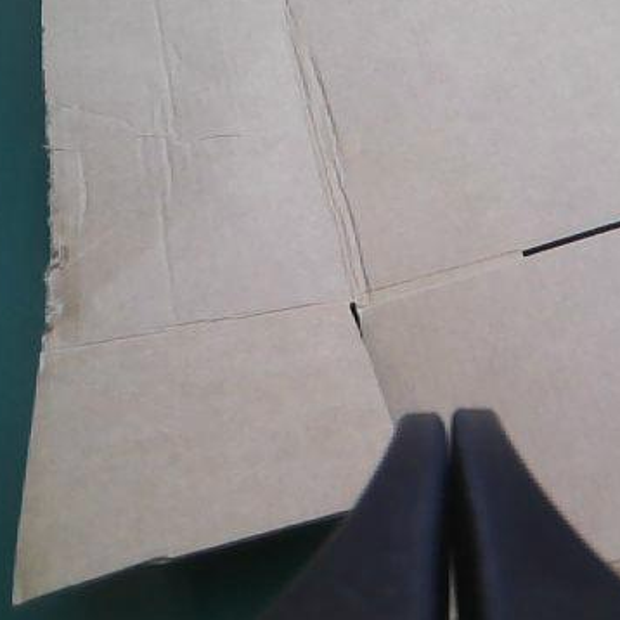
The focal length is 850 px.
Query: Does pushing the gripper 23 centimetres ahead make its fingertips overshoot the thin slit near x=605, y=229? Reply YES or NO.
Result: YES
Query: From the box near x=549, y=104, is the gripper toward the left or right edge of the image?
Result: left
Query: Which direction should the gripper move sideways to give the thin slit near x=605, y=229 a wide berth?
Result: left
